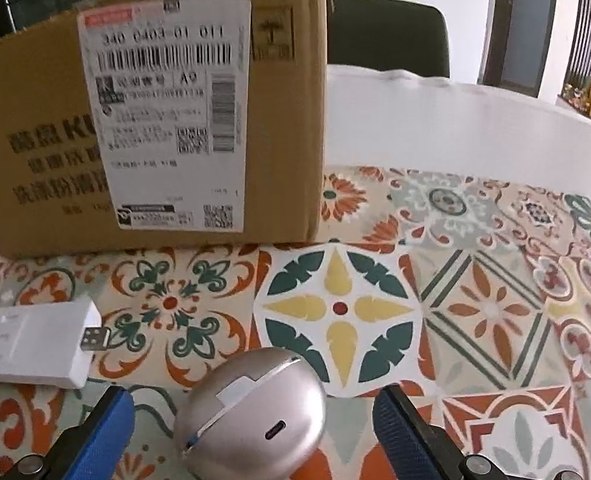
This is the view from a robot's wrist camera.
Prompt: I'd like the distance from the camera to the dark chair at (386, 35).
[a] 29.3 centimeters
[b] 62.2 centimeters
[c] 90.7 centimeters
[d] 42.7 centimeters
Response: b

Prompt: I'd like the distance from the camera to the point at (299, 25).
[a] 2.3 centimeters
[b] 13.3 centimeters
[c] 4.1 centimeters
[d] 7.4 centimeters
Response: b

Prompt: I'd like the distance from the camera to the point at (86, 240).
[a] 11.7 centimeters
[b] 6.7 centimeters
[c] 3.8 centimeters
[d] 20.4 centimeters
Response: d

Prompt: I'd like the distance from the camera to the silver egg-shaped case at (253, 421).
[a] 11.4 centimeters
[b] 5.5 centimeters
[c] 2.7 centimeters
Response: a

